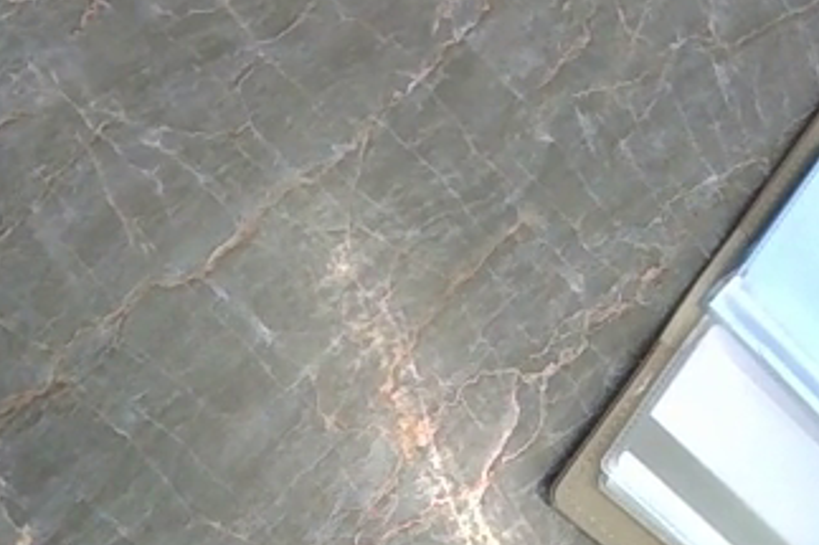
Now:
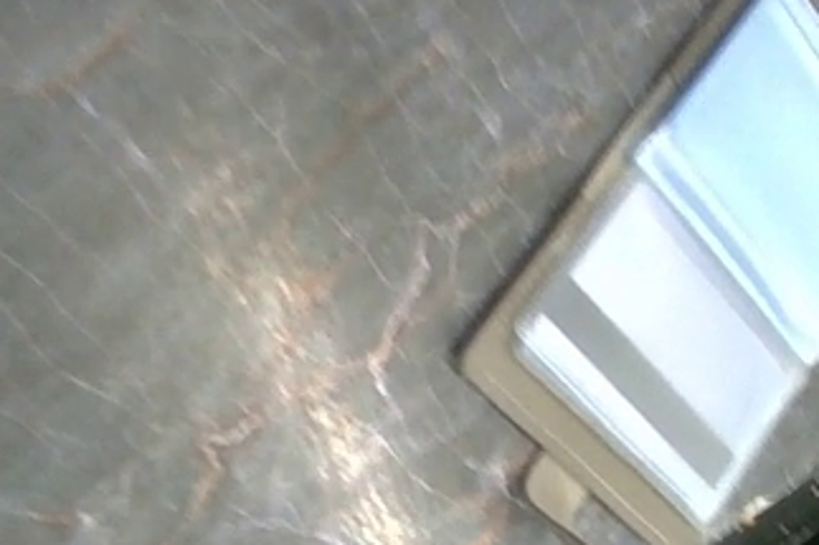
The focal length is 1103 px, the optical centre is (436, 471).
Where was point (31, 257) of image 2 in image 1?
[175, 420]
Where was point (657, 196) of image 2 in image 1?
[732, 337]
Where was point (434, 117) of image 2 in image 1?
[522, 280]
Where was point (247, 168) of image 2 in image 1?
[356, 335]
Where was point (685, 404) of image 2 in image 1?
[767, 526]
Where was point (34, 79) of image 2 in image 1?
[178, 274]
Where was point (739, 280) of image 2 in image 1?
[815, 409]
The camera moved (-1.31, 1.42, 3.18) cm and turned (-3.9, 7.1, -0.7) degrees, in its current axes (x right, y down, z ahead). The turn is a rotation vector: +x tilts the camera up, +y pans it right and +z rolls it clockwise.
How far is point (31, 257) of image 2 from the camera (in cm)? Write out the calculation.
Match in image 1: (175, 420)
Lens distortion: small
Corrected for the turn = (175, 420) rotated by (3.9, -7.1, 0.7) degrees = (25, 337)
Parallax in y = 337 - 257 = 80 px
Pixels from centre = 337 - 471 = -134 px
Depth = (focal length * move down - pixels from centre * move ahead) / parallax = (1103 * 1.42 - (-134) * 3.18) / 80 = (1566.26 - (-426.12)) / 80 = 1992.38 / 80 = 24.9 cm
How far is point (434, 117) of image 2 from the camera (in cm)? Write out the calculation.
Match in image 1: (522, 280)
Lens distortion: small
Corrected for the turn = (522, 280) rotated by (3.9, -7.1, 0.7) degrees = (388, 202)
Parallax in y = 202 - 117 = 85 px
Pixels from centre = 202 - 471 = -269 px
Depth = (focal length * move down - pixels from centre * move ahead) / parallax = (1103 * 1.42 - (-269) * 3.18) / 85 = (1566.26 - (-855.42)) / 85 = 2421.68 / 85 = 28.5 cm
